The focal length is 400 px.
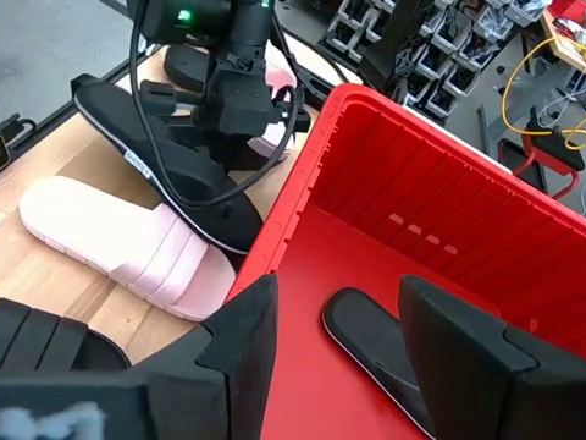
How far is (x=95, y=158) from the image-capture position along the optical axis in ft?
1.68

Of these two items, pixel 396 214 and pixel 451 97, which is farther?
pixel 451 97

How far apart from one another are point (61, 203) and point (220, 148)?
0.18m

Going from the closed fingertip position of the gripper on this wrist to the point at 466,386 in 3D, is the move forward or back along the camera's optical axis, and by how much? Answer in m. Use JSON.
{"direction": "back", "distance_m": 0.039}

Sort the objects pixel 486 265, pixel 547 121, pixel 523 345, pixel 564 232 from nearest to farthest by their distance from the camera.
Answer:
pixel 523 345 → pixel 564 232 → pixel 486 265 → pixel 547 121

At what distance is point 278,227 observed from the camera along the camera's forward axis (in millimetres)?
308

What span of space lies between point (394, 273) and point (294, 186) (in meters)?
0.32

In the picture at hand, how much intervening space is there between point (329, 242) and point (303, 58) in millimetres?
416

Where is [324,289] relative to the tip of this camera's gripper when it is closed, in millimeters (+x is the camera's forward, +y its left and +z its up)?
(424, -30, -74)

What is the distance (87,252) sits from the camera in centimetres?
41.8

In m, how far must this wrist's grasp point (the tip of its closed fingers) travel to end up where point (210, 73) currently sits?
0.33

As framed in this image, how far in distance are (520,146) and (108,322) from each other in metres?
2.67

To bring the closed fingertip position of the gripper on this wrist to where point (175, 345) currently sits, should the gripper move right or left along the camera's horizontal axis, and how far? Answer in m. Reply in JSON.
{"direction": "left", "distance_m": 0.032}

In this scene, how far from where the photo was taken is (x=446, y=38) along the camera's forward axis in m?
2.02

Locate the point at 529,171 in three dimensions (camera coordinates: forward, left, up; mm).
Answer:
(2450, -1498, 305)

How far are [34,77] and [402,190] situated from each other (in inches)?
61.56

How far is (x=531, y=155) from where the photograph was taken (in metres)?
2.12

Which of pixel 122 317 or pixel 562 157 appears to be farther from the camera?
pixel 562 157

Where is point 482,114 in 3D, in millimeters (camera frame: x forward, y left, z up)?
(2711, -1326, 737)

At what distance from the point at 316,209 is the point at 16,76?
1462mm

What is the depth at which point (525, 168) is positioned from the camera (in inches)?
94.28

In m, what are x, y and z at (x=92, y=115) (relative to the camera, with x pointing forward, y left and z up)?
(0.448, 0.228, 0.118)

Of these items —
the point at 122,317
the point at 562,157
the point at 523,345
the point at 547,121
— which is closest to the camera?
the point at 523,345

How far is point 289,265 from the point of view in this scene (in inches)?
20.98

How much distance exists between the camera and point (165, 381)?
39 mm

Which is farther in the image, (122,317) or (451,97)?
(451,97)

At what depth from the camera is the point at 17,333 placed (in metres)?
0.33
